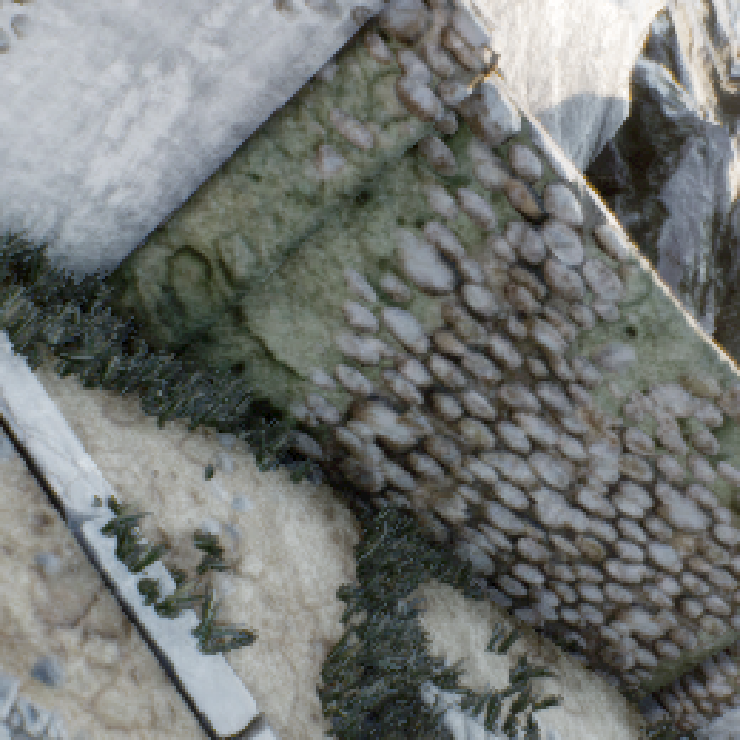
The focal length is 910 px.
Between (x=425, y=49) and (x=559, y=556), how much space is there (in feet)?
14.4

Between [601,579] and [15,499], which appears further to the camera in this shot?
[601,579]

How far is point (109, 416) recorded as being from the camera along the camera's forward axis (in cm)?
605

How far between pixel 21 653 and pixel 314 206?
2.99m

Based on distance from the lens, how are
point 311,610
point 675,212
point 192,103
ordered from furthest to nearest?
point 675,212, point 311,610, point 192,103

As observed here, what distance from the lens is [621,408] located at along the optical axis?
686 centimetres

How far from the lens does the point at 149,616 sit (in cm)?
518

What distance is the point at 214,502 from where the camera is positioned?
624 cm

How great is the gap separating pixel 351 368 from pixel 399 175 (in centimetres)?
153

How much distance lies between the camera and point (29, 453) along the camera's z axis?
533 cm

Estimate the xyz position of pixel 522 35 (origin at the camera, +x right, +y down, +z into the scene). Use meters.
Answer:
(1.33, -2.86, 7.62)

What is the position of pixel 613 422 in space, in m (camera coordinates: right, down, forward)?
(1.94, 0.41, 6.93)

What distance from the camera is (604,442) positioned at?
7.04 meters

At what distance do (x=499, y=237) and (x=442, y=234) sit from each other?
1.27 feet

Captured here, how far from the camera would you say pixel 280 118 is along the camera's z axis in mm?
5780

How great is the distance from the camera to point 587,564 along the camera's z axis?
7.78 meters

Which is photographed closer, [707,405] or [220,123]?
[220,123]

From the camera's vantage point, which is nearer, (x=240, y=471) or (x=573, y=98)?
(x=240, y=471)

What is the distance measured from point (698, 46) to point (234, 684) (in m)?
12.5

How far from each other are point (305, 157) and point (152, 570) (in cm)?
260

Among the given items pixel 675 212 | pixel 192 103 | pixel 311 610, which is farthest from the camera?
pixel 675 212

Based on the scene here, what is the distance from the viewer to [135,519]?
531 cm

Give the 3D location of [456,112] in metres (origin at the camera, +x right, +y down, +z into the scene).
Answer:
(0.57, -1.61, 5.65)
